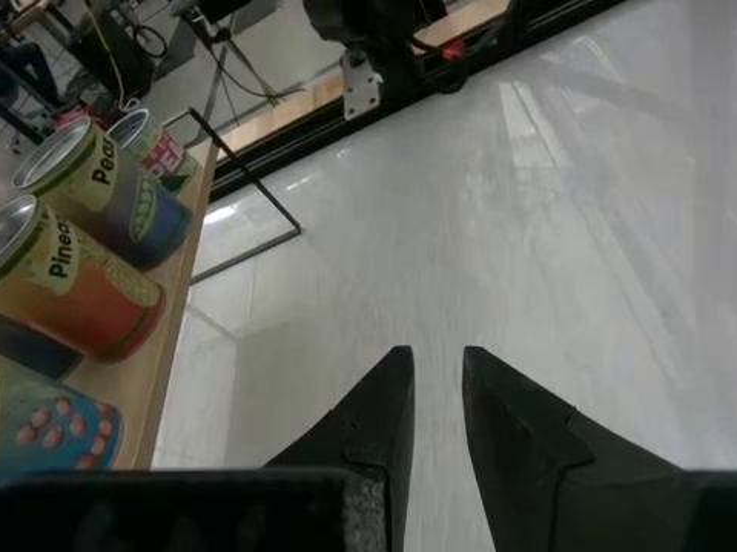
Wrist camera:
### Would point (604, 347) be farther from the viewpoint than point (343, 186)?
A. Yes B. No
B

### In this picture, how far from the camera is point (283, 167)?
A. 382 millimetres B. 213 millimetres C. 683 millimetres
C

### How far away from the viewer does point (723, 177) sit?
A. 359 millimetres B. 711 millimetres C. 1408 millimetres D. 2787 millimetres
A

